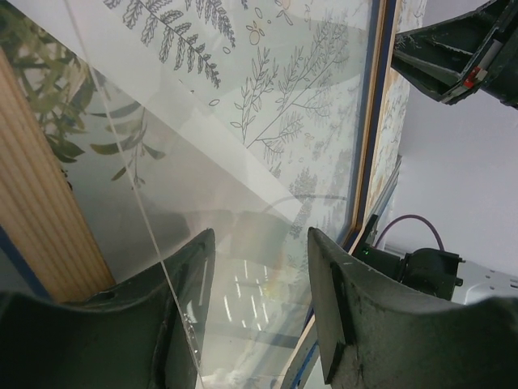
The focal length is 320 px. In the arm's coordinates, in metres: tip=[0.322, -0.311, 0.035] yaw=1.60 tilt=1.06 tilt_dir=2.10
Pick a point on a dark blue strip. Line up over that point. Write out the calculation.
Dark blue strip: pixel (8, 247)
Spot straight below the gripper: (214, 221)
Gap right in the image ~ -0.084 m
Gap up in the image ~ 0.033 m (measured parallel to the ground, though from here the point appears below the landing spot)
Image right, in the arm's axes = (cos(yaw), sin(yaw)) = (cos(1.60), sin(1.60)) = (-0.029, 1.000)
Image up, in the arm's axes = (-sin(yaw), cos(yaw)) = (-1.000, -0.029)
Move = gap right * image right + gap up * image up = -0.084 * (-0.029, 1.000) + 0.033 * (-1.000, -0.029) = (-0.031, -0.085) m
Target = tip + move = (0.322, -0.311) + (-0.031, -0.085) = (0.291, -0.396) m
Distance to move = sqrt((-0.031)**2 + (-0.085)**2) = 0.090 m
Already lined up (within 0.02 m)? 0.090 >= 0.02, so no
